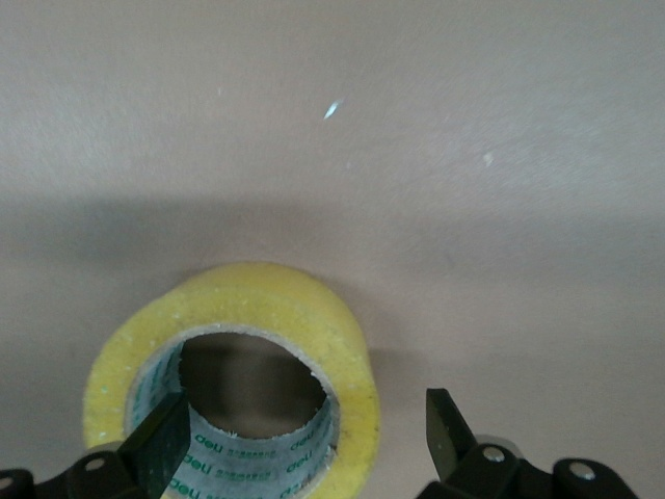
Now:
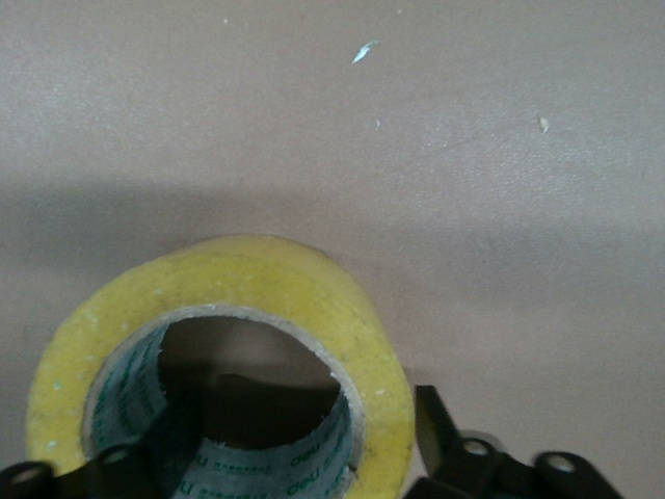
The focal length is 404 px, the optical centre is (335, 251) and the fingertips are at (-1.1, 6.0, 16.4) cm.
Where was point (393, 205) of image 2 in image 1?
[365, 231]
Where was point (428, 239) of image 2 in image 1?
[396, 258]
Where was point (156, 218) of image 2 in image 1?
[172, 249]
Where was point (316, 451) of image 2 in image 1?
[310, 437]
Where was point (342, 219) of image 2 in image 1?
[323, 245]
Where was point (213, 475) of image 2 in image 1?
[227, 459]
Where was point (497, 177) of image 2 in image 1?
[451, 204]
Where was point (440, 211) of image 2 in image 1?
[405, 234]
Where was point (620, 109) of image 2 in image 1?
[553, 142]
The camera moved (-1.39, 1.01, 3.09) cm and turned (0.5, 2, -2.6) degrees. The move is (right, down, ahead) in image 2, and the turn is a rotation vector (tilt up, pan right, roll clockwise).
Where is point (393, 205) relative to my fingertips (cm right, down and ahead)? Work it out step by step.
In image 1: (365, 231)
Lens distortion: small
Without the rotation = (365, 231) rotated by (-0.5, -2, 2.6) degrees = (352, 236)
Disparity in x = 352 − 393 = -41 px
Pixels from centre = 352 − 335 = 17 px
Depth = (focal length × move right − pixels from centre × move ahead) / disparity = (404 × (-1.39) − 17 × 3.09) / (-41) = (-561.56 − 52.53) / (-41) = -614.09 / (-41) = 15.0 cm
Right of the camera = (x − centre x) × depth / focal length = (393 − 335) × 15.0 / 404 = 2.2 cm
Down from the camera = (y − centre y) × depth / focal length = (205 − 251) × 15.0 / 404 = -1.7 cm
Offset = (right, down, depth) − fingertips = (2.2, -1.7, 15.0) − (-1.1, 6.0, 16.4) = (3.3, -7.7, -1.4) cm
Between the fingers? no
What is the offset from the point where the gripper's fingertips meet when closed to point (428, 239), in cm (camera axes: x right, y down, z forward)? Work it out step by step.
In image 1: (396, 258)
Lens distortion: small
Without the rotation = (396, 258) rotated by (-0.5, -2, 2.6) degrees = (381, 264)
Disparity in x = 381 − 428 = -47 px
Pixels from centre = 381 − 335 = 46 px
Depth = (focal length × move right − pixels from centre × move ahead) / disparity = (404 × (-1.39) − 46 × 3.09) / (-47) = (-561.56 − 142.14) / (-47) = -703.7 / (-47) = 15.0 cm
Right of the camera = (x − centre x) × depth / focal length = (428 − 335) × 15.0 / 404 = 3.5 cm
Down from the camera = (y − centre y) × depth / focal length = (239 − 251) × 15.0 / 404 = -0.4 cm
Offset = (right, down, depth) − fingertips = (3.5, -0.4, 15.0) − (-1.1, 6.0, 16.4) = (4.6, -6.4, -1.4) cm
Between the fingers? no
